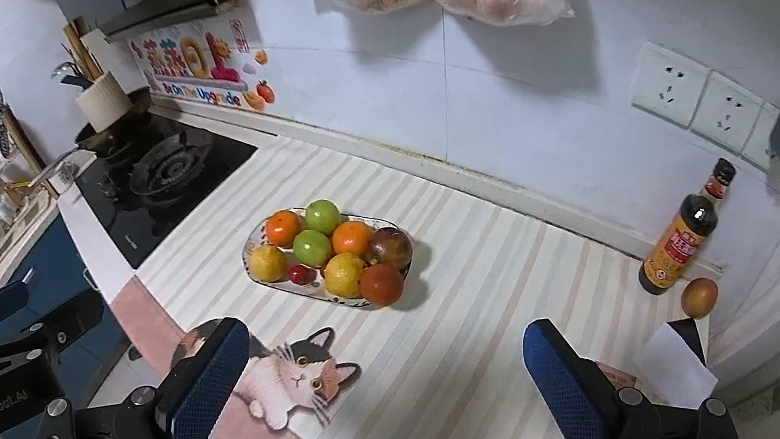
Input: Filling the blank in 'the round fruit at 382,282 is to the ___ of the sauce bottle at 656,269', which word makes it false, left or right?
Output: Right.
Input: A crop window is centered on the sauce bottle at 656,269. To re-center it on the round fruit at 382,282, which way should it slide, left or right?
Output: Left.
